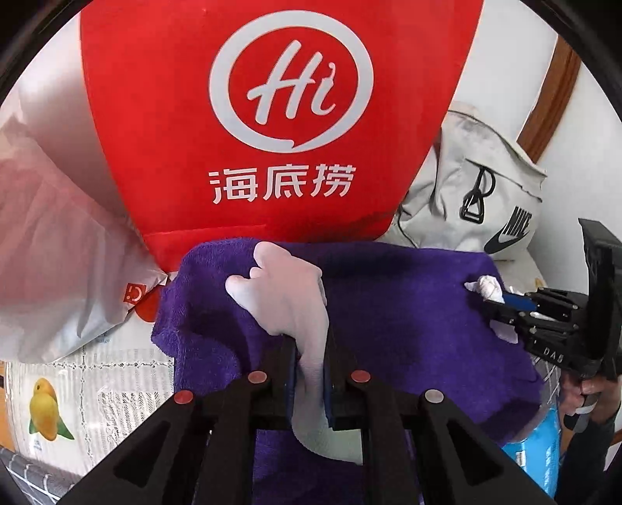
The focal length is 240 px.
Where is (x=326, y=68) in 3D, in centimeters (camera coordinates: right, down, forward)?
(1.0, -10.0, 8.7)

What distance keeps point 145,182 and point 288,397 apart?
0.464ft

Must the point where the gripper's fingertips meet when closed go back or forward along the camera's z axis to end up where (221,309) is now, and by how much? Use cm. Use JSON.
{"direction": "forward", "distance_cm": 3.7}

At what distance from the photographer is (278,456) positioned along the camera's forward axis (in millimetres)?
117

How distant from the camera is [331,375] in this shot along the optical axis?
0.08 metres

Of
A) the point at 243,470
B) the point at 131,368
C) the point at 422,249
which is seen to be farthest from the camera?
the point at 422,249

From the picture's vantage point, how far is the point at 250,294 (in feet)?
0.36

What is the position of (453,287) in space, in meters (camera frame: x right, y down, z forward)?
(0.165, 0.020, 0.232)

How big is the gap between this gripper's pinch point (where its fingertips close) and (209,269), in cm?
9.0

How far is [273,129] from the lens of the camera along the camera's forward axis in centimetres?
11.3

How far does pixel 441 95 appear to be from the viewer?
0.353 feet

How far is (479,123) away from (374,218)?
0.527ft

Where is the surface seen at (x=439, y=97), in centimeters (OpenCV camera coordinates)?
(8.8, -11.4, 10.9)

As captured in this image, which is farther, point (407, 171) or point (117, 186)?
point (407, 171)

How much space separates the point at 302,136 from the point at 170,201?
93 millimetres

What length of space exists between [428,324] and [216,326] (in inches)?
7.38

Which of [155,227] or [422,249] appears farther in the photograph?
[422,249]

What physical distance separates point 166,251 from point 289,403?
162 mm

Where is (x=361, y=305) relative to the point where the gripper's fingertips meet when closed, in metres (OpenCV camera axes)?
(0.048, -0.003, 0.074)

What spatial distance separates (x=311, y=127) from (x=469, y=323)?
0.802 ft

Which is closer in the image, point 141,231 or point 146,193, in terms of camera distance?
point 146,193

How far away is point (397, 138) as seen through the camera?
13.5cm

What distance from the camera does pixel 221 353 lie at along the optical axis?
0.14 m

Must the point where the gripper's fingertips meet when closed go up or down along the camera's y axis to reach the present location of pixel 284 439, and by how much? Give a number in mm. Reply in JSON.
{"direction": "down", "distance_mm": 72}

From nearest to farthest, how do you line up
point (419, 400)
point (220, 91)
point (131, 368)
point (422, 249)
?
point (419, 400) < point (220, 91) < point (131, 368) < point (422, 249)

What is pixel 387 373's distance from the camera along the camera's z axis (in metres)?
0.17

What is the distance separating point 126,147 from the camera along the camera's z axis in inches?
3.61
